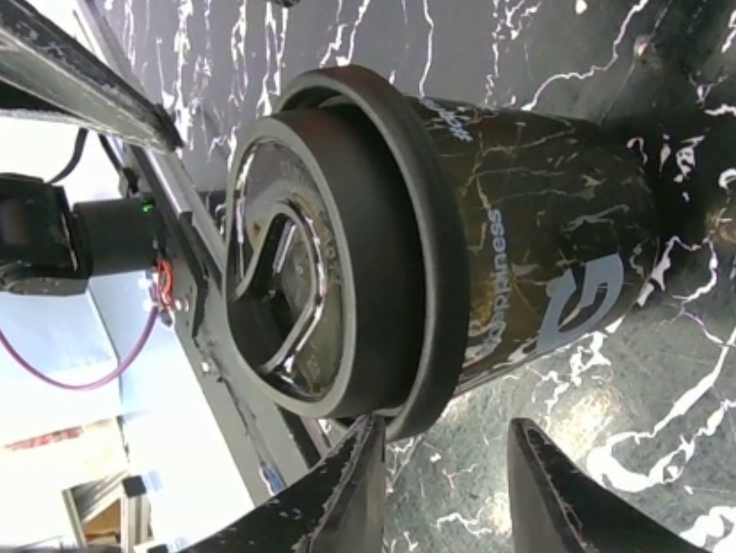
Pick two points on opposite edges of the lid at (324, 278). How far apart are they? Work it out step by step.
Actual span ≈ 6.7 cm
Endpoints: (324, 109), (324, 416)
Span in the image = 416 - 109 = 307 px
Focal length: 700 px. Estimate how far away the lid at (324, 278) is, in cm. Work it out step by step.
Distance = focal length · actual span / span in the image = 700 · 6.7 / 307 = 15.3 cm
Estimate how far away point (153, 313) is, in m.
0.671
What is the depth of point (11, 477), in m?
0.917
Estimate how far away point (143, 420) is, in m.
0.847
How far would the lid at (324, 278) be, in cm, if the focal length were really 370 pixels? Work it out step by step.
Distance = focal length · actual span / span in the image = 370 · 6.7 / 307 = 8.1 cm
